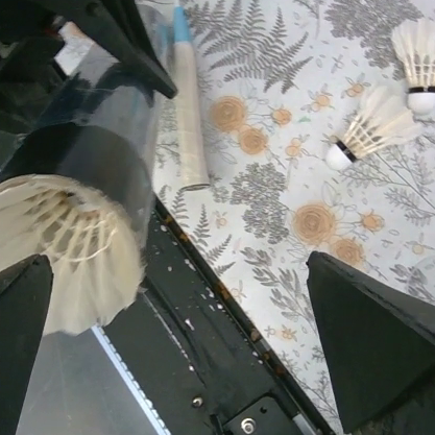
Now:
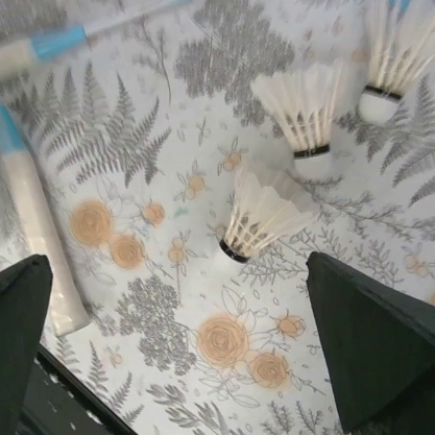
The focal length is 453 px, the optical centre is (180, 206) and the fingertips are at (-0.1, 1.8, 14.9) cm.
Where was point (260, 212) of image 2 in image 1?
[383, 116]
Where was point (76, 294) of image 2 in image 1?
[204, 162]
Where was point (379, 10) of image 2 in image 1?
out of view
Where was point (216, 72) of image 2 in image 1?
[359, 22]
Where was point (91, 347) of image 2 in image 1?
[202, 209]
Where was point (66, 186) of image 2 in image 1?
[214, 81]
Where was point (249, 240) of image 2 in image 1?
[364, 141]
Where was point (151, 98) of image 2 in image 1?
[302, 30]
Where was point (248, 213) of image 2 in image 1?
[371, 117]
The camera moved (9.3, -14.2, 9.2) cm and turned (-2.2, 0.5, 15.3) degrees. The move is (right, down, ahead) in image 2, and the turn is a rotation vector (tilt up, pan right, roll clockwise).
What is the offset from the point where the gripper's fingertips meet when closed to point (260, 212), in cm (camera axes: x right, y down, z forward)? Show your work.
Same point in image 1: (383, 116)
Lens distortion: small
With the camera's turn undone = (383, 116) rotated by (2.2, -0.5, -15.3) degrees = (347, 48)
Parallax in y = 48 - 212 = -164 px
Pixels from centre = 48 - 206 = -158 px
Depth = (focal length × move down - pixels from centre × move ahead) / parallax = (453 × (-14.2) - (-158) × 9.2) / (-164) = (-6432.6 - (-1453.6)) / (-164) = -4979 / (-164) = 30.4 cm
Right of the camera = (x - centre x) × depth / focal length = (260 - 180) × 30.4 / 453 = 5.4 cm
Down from the camera = (y - centre y) × depth / focal length = (212 - 206) × 30.4 / 453 = 0.4 cm
From the fingertips = (right, down, depth) - fingertips = (5.4, 0.4, 30.4) - (-0.1, 1.8, 14.9) = (5.5, -1.4, 15.5) cm
If I closed now, would that point be between the fingertips? no
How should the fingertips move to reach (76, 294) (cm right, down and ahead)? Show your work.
Same point in image 1: (204, 162)
Lens distortion: small
With the camera's turn undone = (204, 162) rotated by (2.2, -0.5, -15.3) degrees = (185, 140)
Parallax in y = 140 - 294 = -154 px
Pixels from centre = 140 - 206 = -66 px
Depth = (focal length × move down - pixels from centre × move ahead) / parallax = (453 × (-14.2) - (-66) × 9.2) / (-154) = (-6432.6 - (-607.2)) / (-154) = -5825.4 / (-154) = 37.8 cm
Right of the camera = (x - centre x) × depth / focal length = (76 - 180) × 37.8 / 453 = -8.7 cm
Down from the camera = (y - centre y) × depth / focal length = (294 - 206) × 37.8 / 453 = 7.3 cm
From the fingertips = (right, down, depth) - fingertips = (-8.7, 7.3, 37.8) - (-0.1, 1.8, 14.9) = (-8.6, 5.5, 22.9) cm
If I closed now, would that point be between the fingertips? no
